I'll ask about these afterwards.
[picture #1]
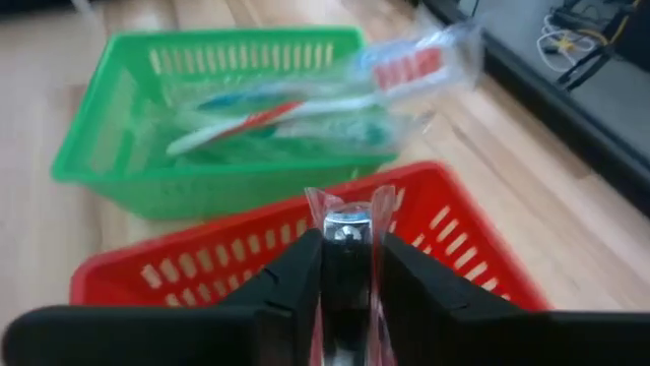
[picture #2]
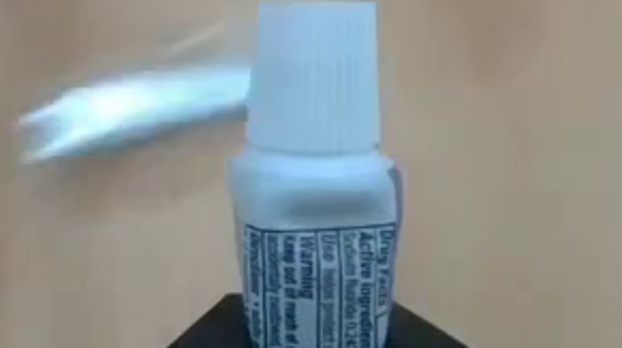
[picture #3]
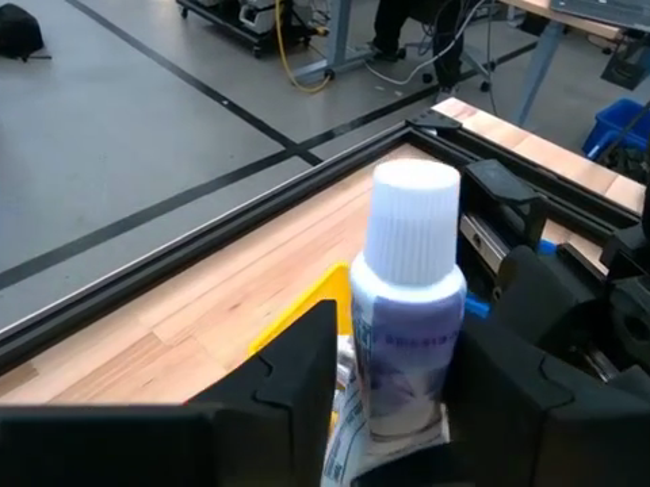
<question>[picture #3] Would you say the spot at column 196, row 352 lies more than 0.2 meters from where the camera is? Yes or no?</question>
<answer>yes</answer>
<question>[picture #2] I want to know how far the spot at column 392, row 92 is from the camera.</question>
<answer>I'd estimate 0.202 meters.</answer>
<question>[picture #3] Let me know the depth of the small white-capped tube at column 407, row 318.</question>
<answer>Approximately 0.077 meters.</answer>
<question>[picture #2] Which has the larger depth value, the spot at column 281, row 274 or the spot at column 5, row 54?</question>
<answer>The spot at column 5, row 54.</answer>
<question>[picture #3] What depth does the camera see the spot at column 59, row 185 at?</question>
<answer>Depth: 1.771 meters.</answer>
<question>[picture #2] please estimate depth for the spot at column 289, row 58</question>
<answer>I'd say 0.087 meters.</answer>
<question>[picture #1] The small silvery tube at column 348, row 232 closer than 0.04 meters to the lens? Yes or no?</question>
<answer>no</answer>
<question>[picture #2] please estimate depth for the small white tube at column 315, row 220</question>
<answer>The small white tube at column 315, row 220 sits about 0.083 meters away.</answer>
